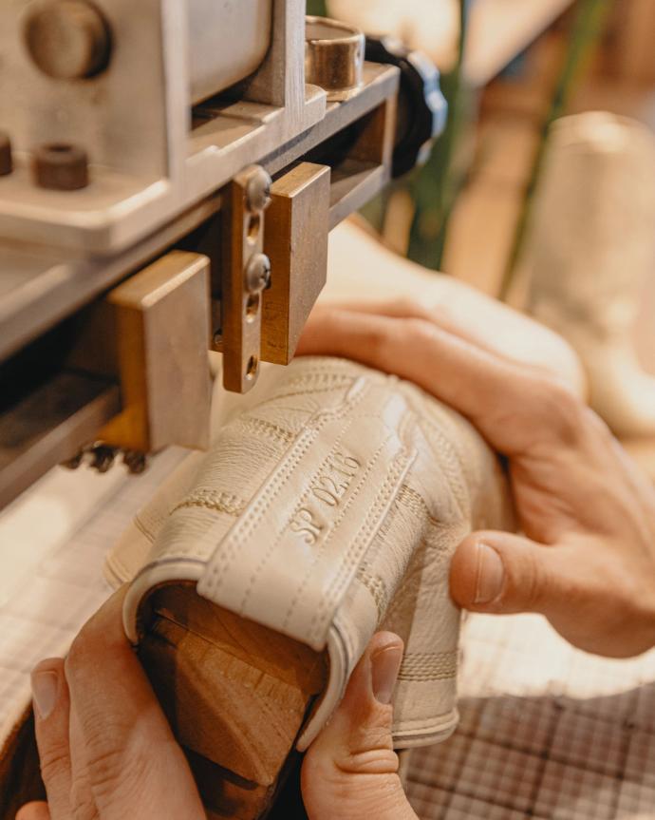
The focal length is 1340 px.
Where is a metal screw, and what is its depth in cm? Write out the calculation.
Pixel: (61, 167)
Edge pixels: (33, 161), (87, 174)
Size in pixels = sqrt((87 - 33)^2 + (174 - 161)^2) = 56 px
Physical size ≈ 1.6 cm
Distance = focal length * physical size / size in pixels = 1340 * 1.6 / 56 = 38.3 cm
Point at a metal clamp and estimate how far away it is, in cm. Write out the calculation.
Pixel: (244, 277)
Edge pixels: (238, 391), (252, 165)
Size in pixels = sqrt((252 - 238)^2 + (391 - 165)^2) = 226 px
Physical size ≈ 7.6 cm
Distance = focal length * physical size / size in pixels = 1340 * 7.6 / 226 = 45.1 cm
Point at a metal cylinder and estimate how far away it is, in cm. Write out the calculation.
Pixel: (334, 57)
Edge pixels: (323, 17), (346, 99)
Size in pixels = sqrt((346 - 323)^2 + (99 - 17)^2) = 85 px
Physical size ≈ 3.2 cm
Distance = focal length * physical size / size in pixels = 1340 * 3.2 / 85 = 50.4 cm
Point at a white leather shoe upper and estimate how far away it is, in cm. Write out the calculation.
Pixel: (332, 526)
Edge pixels: (190, 461), (458, 612)
Size in pixels = sqrt((458 - 190)^2 + (612 - 461)^2) = 308 px
Physical size ≈ 12.1 cm
Distance = focal length * physical size / size in pixels = 1340 * 12.1 / 308 = 52.6 cm
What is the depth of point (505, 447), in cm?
64.9
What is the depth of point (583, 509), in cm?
65.3
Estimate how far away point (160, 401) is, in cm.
41.1
